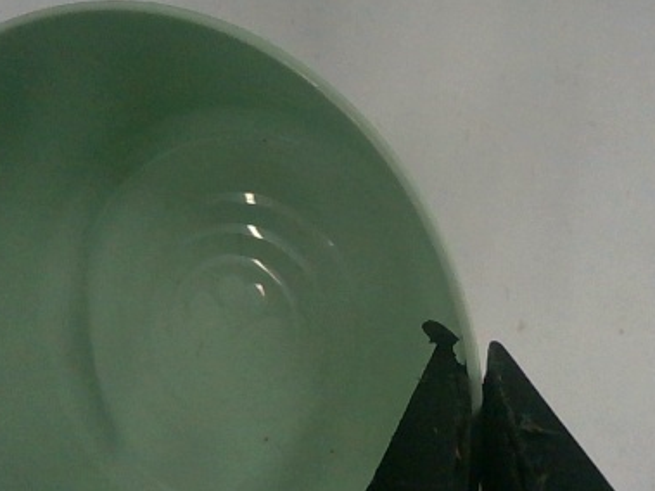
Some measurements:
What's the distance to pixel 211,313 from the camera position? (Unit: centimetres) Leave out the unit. 15.8
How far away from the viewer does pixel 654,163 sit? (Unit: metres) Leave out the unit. 0.243
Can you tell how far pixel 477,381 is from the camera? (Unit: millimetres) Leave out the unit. 90
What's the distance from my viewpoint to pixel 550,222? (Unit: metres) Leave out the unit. 0.232
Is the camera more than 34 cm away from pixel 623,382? no
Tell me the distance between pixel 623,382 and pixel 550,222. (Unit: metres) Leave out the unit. 0.057
